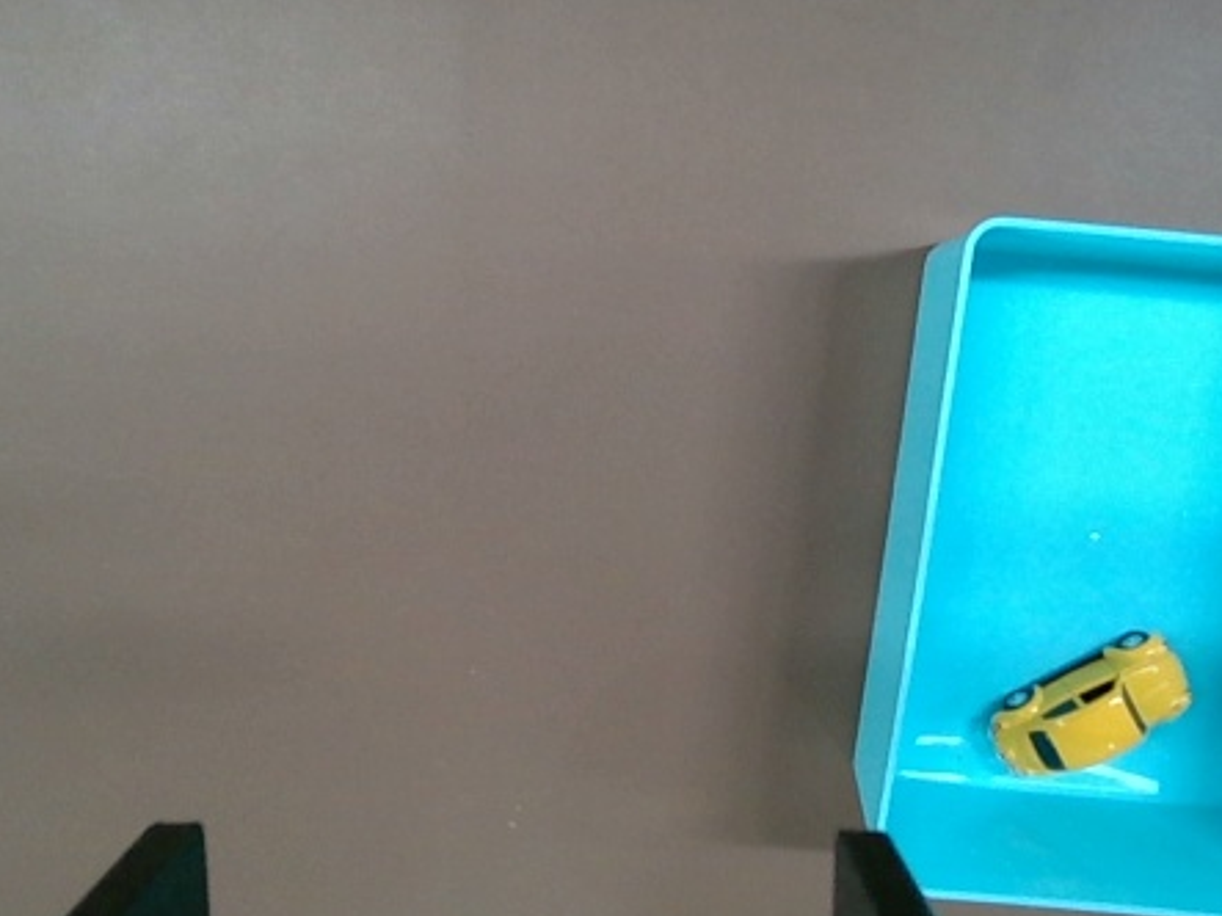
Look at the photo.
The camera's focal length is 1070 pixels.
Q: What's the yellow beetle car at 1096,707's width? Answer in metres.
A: roughly 0.052 metres
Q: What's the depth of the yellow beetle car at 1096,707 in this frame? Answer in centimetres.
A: Approximately 55.9 centimetres.
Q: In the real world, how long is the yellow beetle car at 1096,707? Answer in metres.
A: It comes to about 0.105 metres.
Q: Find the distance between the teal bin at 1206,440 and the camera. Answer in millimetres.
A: That's 564 millimetres.
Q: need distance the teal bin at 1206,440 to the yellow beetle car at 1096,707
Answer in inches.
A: Somewhere around 6.1 inches.
